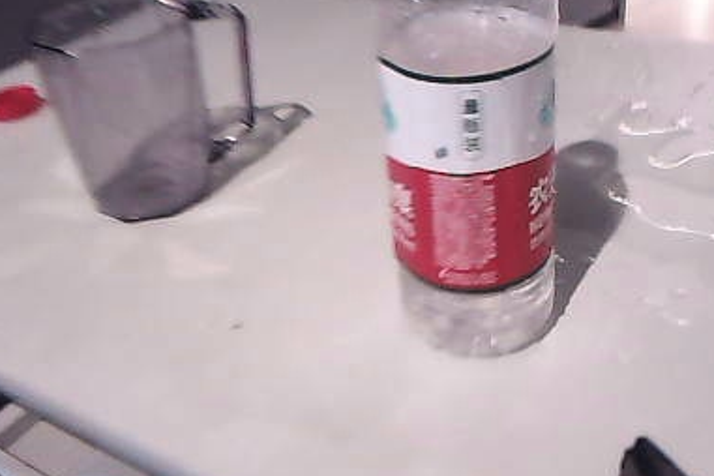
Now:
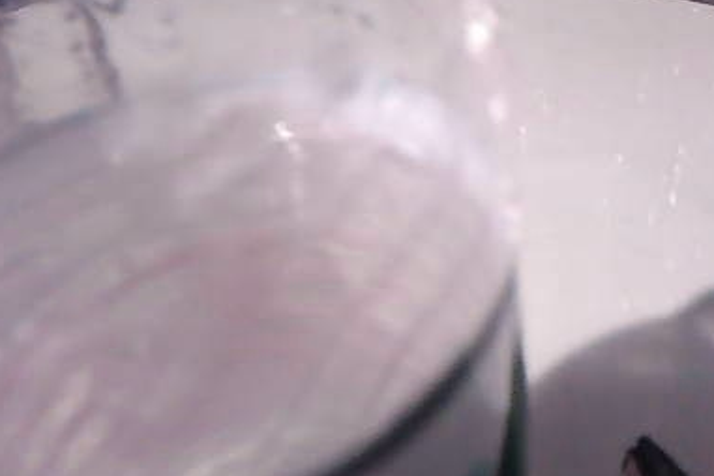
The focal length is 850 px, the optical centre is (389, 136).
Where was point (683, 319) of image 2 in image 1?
[556, 156]
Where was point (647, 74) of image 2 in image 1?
hidden
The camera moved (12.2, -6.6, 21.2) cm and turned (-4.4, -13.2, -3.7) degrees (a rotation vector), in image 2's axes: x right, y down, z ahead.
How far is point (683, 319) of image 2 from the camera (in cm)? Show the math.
Match in image 1: (556, 156)
Lens distortion: small
With the camera's turn undone = (556, 156) rotated by (4.4, 13.2, 3.7) degrees = (774, 108)
Shift in y = 108 − 319 = -211 px
Pixels from centre = 108 − 136 = -28 px
Depth = (focal length × move down − pixels from centre × move ahead) ÷ shift = (850 × (-6.6) − (-28) × 21.2) ÷ (-211) = (-5610 − (-593.6)) ÷ (-211) = -5016.4 ÷ (-211) = 23.8 cm
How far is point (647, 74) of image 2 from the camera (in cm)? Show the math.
Match in image 1: hidden, so can't triangulate
Depth by eye ≈ 36.1 cm
